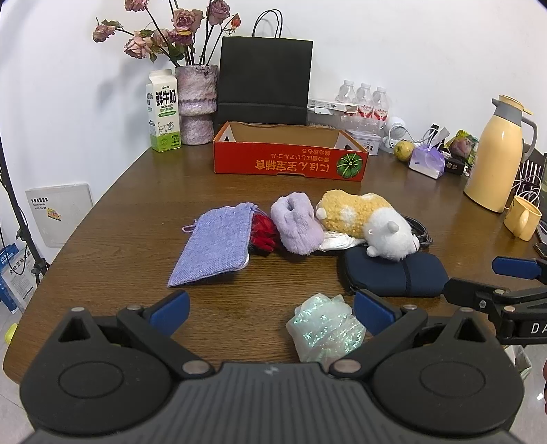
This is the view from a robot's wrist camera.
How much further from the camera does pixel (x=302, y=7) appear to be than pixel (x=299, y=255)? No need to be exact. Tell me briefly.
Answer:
Something like 28 centimeters.
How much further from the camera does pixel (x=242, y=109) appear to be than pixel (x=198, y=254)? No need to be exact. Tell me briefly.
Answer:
Something like 39 centimeters.
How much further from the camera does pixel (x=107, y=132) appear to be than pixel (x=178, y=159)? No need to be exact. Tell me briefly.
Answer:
Something like 14 centimeters.
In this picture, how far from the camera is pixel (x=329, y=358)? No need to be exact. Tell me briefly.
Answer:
It's about 17 centimeters away.
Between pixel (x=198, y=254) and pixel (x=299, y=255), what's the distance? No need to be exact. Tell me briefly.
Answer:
I'd say 12 centimeters.
